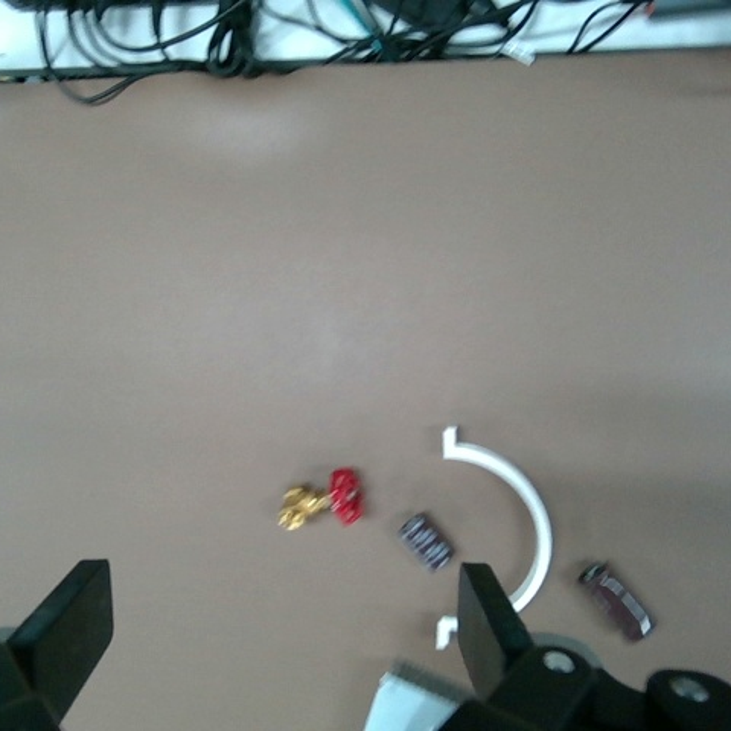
How far should the end effector advance along its axis to be level with the white curved bracket at x=457, y=450? [mm] Answer in a sentence.
The white curved bracket at x=457, y=450 is 358 mm ahead.
How much do the fingers need to go left or right to get in line with the white curved bracket at x=457, y=450? [mm] Tell me briefly.
About 130 mm to the right.
